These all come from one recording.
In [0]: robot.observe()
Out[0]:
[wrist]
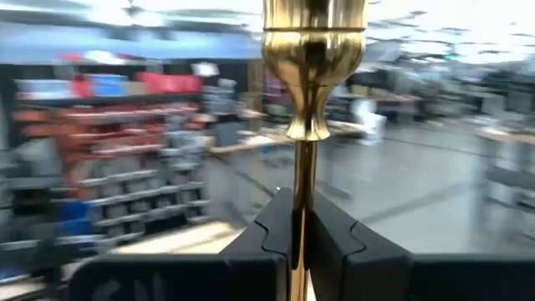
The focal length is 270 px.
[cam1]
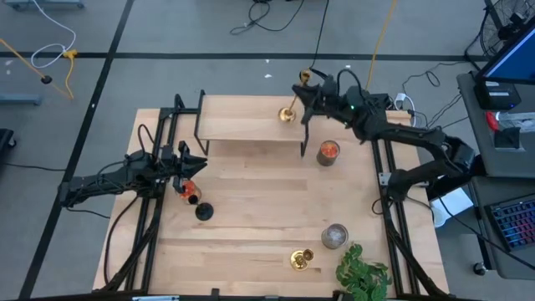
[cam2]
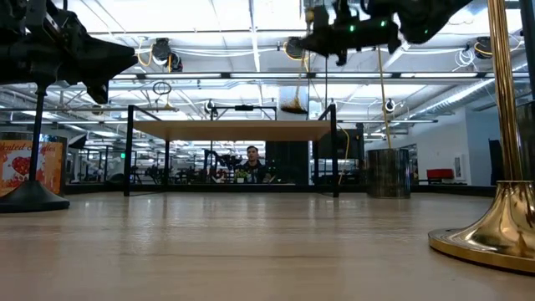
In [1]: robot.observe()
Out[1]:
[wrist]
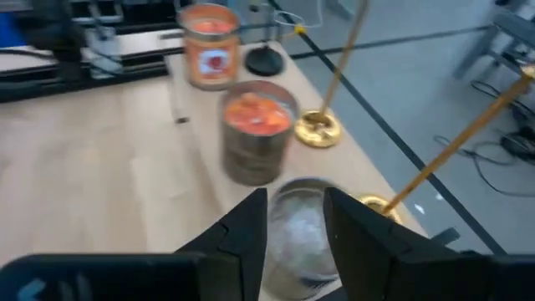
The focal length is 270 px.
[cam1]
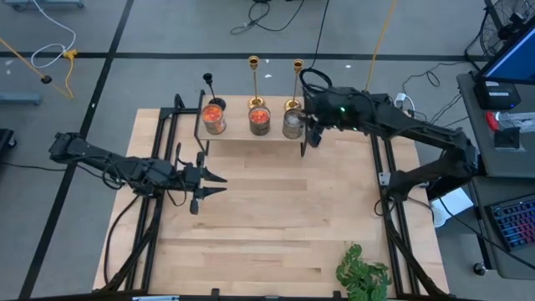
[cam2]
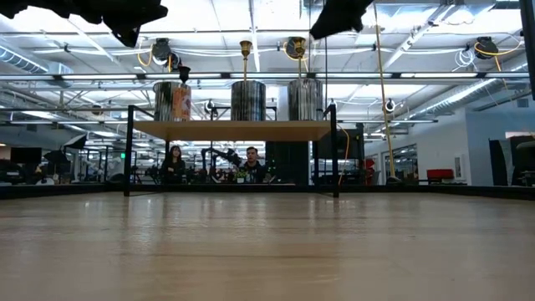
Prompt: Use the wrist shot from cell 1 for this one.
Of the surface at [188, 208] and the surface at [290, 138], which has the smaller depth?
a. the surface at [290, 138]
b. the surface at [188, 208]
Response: a

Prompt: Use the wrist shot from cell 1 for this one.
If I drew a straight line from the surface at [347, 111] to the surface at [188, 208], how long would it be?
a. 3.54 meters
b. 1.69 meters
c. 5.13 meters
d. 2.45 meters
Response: b

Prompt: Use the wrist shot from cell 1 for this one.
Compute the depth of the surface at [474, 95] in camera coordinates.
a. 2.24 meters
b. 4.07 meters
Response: a

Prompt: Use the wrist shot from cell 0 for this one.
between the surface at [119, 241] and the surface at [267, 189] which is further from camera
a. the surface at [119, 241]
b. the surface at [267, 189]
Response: b

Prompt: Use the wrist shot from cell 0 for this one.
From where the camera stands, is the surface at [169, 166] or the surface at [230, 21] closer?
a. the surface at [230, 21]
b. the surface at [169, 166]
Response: b

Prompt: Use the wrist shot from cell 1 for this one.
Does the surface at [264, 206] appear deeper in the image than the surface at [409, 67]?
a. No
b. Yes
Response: a

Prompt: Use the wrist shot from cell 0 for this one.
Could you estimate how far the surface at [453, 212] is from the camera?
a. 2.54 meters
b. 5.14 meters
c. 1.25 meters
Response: a

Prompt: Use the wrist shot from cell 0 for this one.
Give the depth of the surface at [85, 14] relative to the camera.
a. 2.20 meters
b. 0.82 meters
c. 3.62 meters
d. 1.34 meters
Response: c

